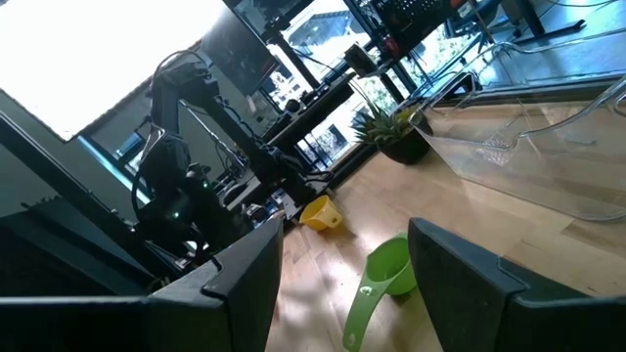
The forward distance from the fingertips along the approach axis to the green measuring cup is 7 inches.
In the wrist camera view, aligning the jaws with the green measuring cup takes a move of 3 inches right and 6 inches down.
